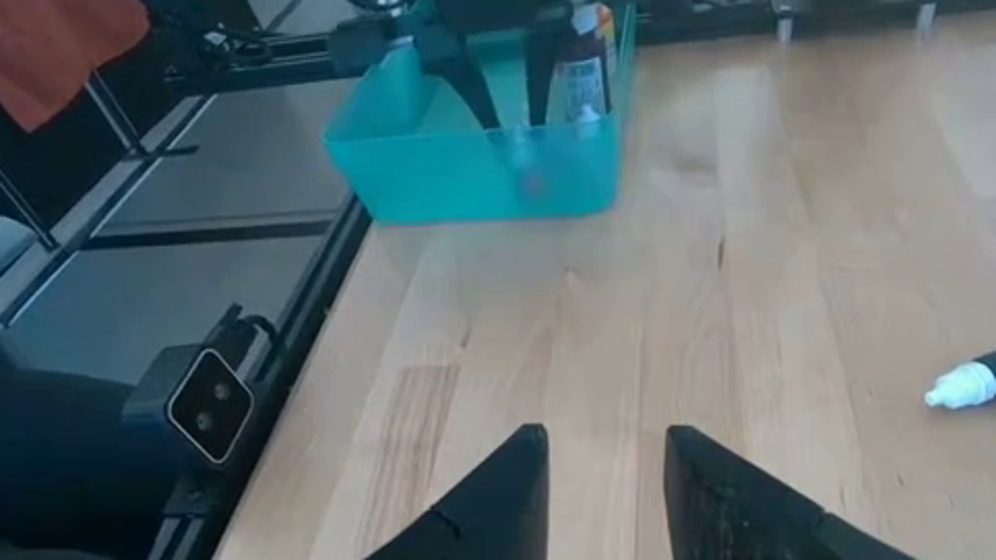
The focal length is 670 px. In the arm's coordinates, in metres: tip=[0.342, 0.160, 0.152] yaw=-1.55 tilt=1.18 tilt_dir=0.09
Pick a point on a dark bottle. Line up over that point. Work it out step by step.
Dark bottle: at (984, 379)
Going straight down, the gripper lands: below the picture
Offset right in the picture ≈ 0.150 m
Offset up in the picture ≈ 0.127 m
Picture right, in the arm's axes = (cos(yaw), sin(yaw)) = (cos(-1.55), sin(-1.55)) = (0.021, -1.000)
Picture up, in the arm's axes = (-sin(yaw), cos(yaw)) = (1.000, 0.021)
Move = offset right * picture right + offset up * picture up = 0.150 * (0.021, -1.000) + 0.127 * (1.000, 0.021) = (0.130, -0.147) m
Goal = tip + move = (0.342, 0.160) + (0.130, -0.147) = (0.472, 0.013) m
Length of the move = sqrt(0.130^2 + (-0.147)^2) = 0.196 m
Lined up to begin with (within 0.02 m)? 0.196 >= 0.02, so no
